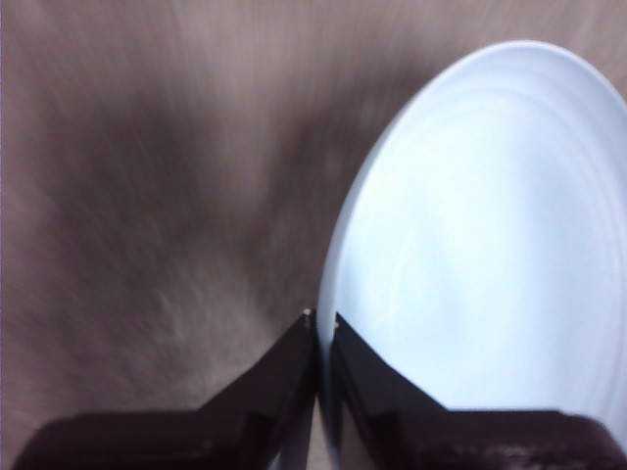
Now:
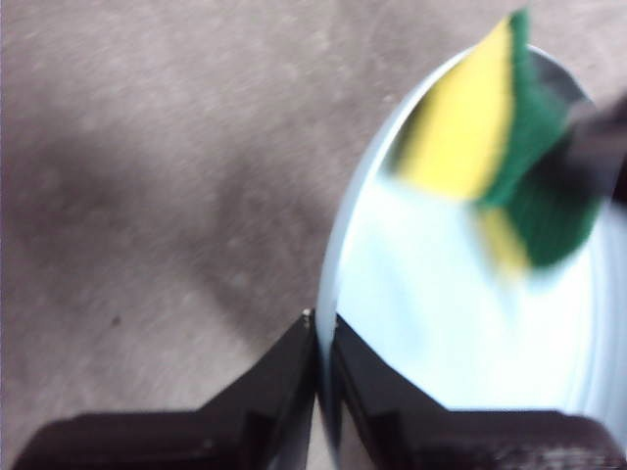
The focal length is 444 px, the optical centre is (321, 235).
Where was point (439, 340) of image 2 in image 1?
out of view
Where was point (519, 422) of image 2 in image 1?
on the gripper
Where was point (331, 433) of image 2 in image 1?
on the gripper
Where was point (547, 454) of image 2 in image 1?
on the gripper
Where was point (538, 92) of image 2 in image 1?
out of view
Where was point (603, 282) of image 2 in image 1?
out of view
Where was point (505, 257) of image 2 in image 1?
out of view
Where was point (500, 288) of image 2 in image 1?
out of view
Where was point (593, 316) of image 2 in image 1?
out of view
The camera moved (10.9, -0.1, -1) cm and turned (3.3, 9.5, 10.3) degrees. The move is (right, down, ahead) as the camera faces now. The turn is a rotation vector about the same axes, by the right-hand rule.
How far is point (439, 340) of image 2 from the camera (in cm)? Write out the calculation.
Same point in image 1: out of view, so can't triangulate
Depth by eye: about 16.3 cm
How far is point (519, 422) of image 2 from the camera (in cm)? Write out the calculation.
Same point in image 1: it moves with the camera, so can't triangulate
Depth by eye: about 5.5 cm
